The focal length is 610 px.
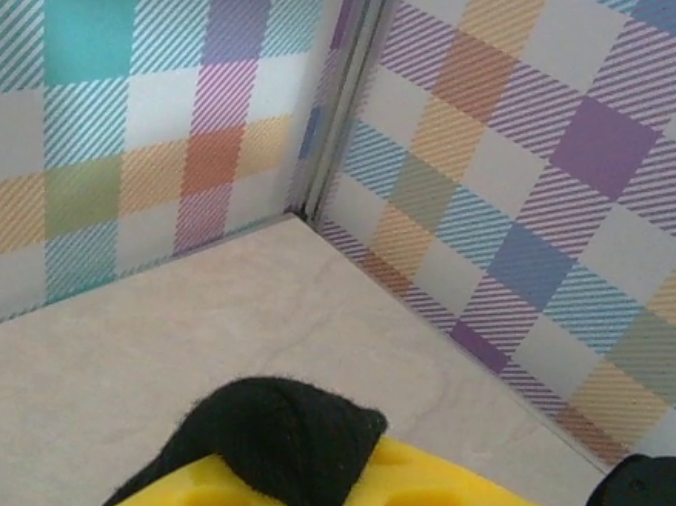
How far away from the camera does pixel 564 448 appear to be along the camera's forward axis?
71.6 centimetres

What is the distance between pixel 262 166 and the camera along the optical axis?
0.833 m

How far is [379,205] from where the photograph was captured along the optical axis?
0.897 metres

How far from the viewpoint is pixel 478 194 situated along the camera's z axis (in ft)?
2.581

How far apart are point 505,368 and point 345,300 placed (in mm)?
243

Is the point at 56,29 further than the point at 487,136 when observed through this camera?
No

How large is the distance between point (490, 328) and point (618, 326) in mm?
168

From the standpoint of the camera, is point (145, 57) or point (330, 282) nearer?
point (145, 57)

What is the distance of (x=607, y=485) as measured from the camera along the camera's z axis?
272 millimetres

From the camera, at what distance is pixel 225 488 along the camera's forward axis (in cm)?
7.2

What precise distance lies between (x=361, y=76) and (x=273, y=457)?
797mm

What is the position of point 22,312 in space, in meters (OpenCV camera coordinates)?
(-0.347, 0.066, 0.651)

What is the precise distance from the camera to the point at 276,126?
0.802 meters

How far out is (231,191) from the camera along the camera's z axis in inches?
32.01

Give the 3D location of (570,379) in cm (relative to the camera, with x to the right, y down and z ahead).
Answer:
(29.5, 16.0, 78.3)

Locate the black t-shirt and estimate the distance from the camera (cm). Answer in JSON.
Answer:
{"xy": [285, 442], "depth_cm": 7.1}

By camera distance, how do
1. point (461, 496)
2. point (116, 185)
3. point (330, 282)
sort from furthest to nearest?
1. point (330, 282)
2. point (116, 185)
3. point (461, 496)

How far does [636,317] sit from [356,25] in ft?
1.624
